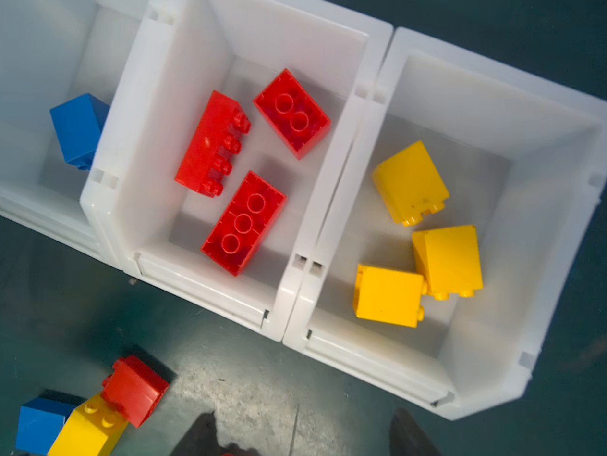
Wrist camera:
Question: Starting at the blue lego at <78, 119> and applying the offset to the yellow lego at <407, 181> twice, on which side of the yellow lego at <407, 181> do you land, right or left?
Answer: right

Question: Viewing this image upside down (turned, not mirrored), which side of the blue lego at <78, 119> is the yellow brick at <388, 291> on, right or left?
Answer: left

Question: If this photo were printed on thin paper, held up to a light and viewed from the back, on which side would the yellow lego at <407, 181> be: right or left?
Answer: left

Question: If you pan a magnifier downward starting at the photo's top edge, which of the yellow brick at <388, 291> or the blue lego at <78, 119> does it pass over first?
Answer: the blue lego

